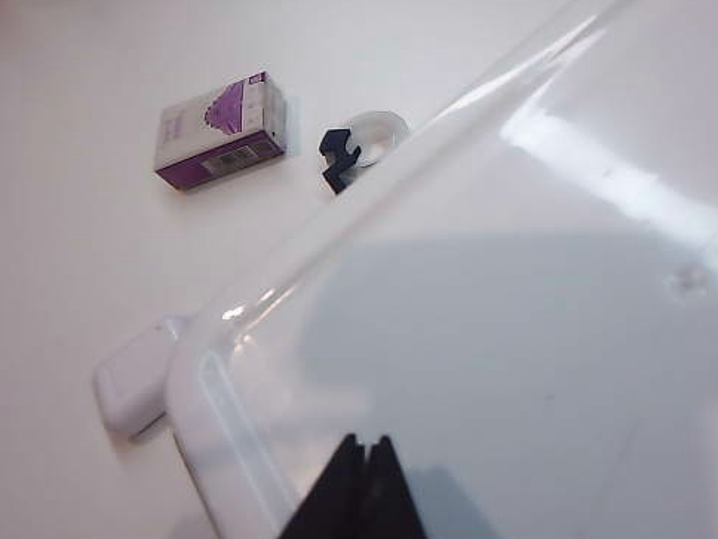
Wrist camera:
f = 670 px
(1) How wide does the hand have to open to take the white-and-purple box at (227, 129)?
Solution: 5.1 centimeters.
